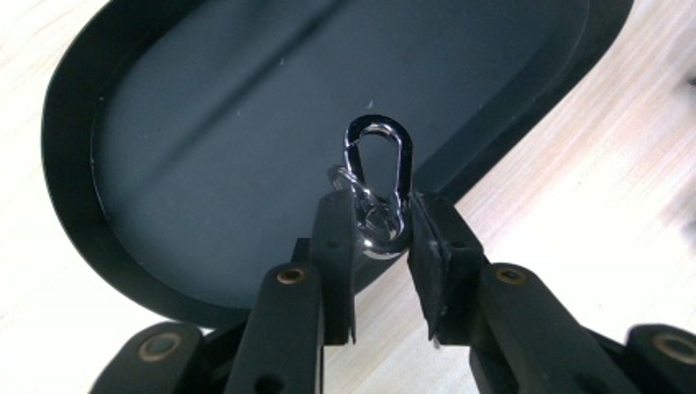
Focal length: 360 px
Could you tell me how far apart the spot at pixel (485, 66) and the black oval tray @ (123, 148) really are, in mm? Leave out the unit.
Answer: 184
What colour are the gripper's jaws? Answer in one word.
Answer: Black
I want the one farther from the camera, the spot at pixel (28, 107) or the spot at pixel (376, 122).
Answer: spot at pixel (28, 107)
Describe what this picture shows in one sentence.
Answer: A black two-jawed gripper has a shiny metal carabiner clip between its jaws, over the edge of a dark rounded tray on a light wooden surface.
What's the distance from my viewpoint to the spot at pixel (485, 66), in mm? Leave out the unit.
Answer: 188
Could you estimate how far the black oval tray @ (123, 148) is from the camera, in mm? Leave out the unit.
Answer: 163
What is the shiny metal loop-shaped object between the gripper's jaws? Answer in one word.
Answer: Carabiner
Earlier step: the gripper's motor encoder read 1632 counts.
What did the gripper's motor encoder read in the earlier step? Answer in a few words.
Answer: 1632 counts
